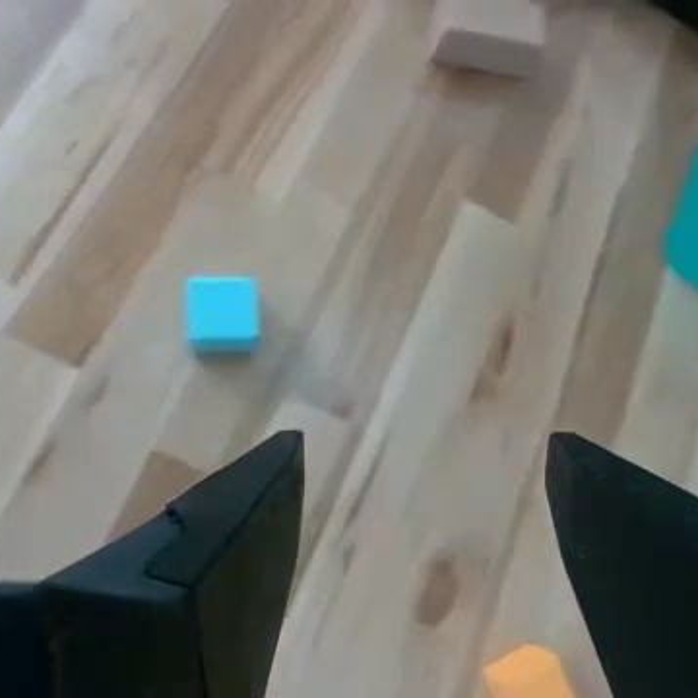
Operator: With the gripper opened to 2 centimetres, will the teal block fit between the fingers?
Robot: No
